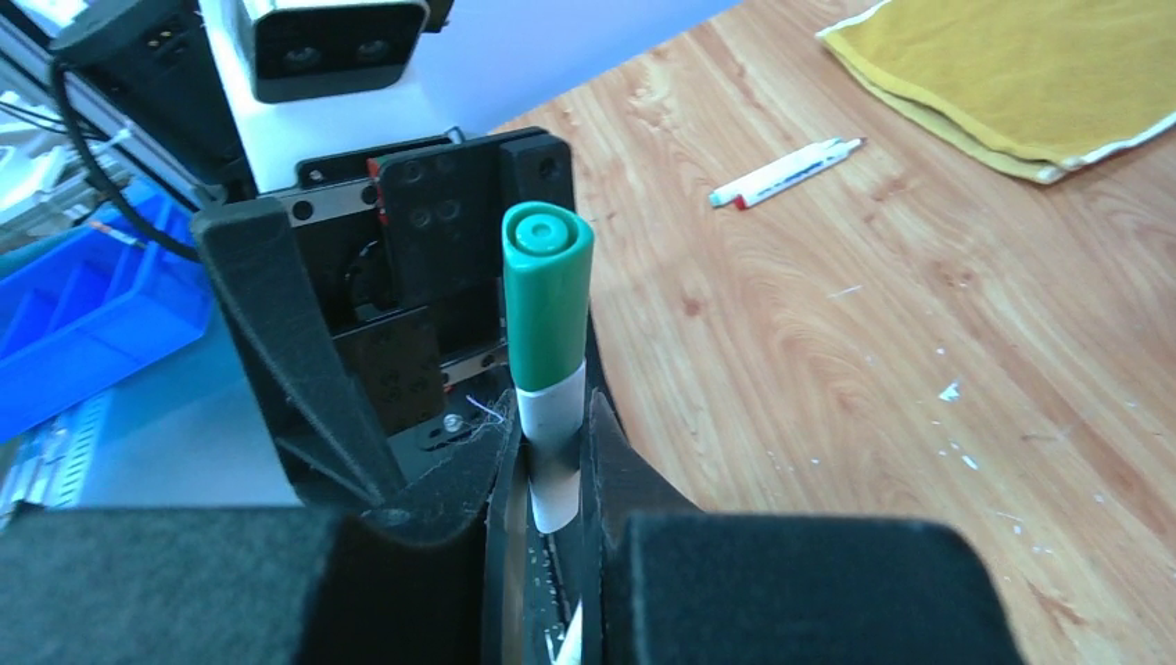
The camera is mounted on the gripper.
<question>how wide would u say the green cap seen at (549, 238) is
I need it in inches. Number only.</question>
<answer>0.4</answer>
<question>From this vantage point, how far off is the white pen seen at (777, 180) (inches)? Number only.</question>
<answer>18.4</answer>
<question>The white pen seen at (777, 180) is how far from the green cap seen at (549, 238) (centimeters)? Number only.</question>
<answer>43.8</answer>
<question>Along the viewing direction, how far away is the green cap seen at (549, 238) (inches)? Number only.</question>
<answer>2.9</answer>
